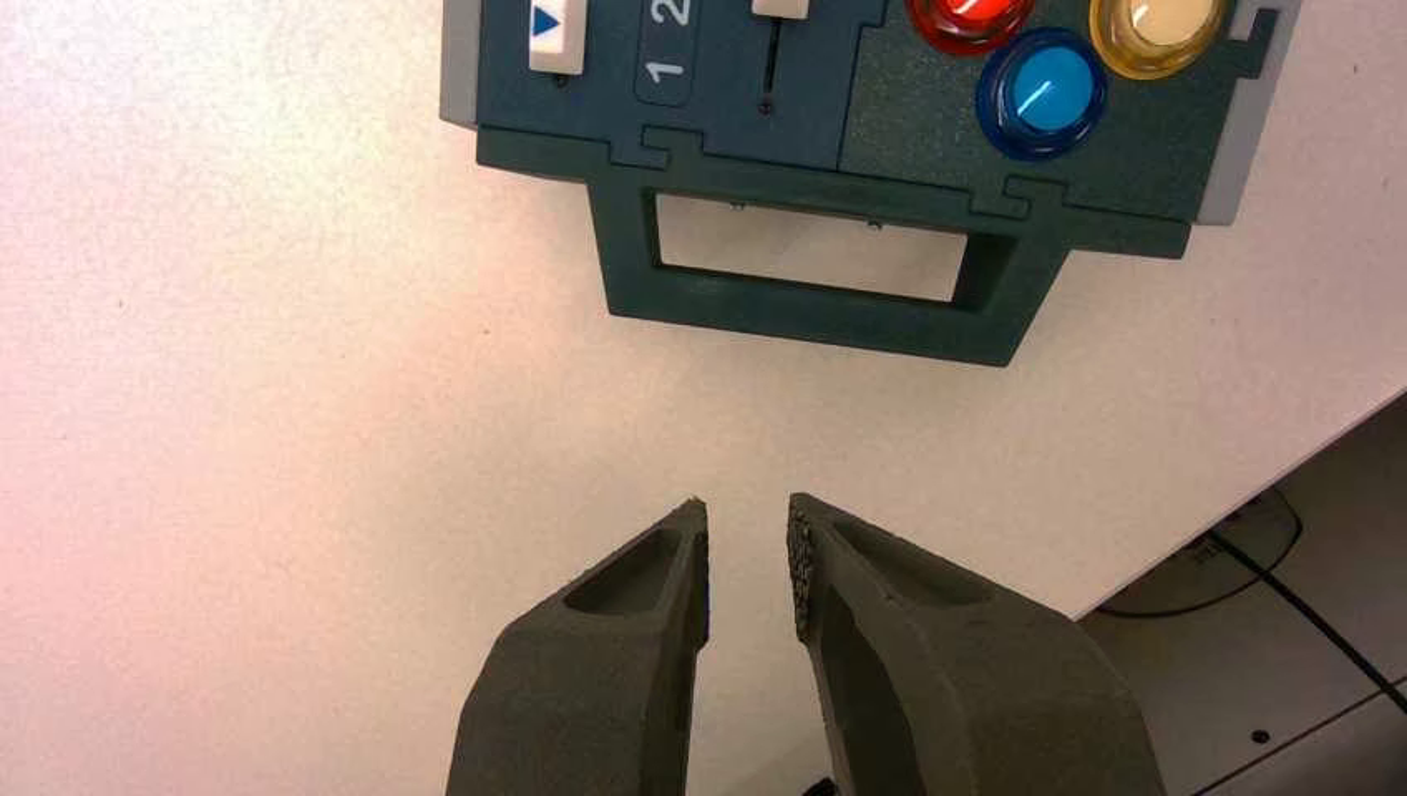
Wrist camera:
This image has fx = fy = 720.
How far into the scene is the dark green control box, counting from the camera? 186 mm
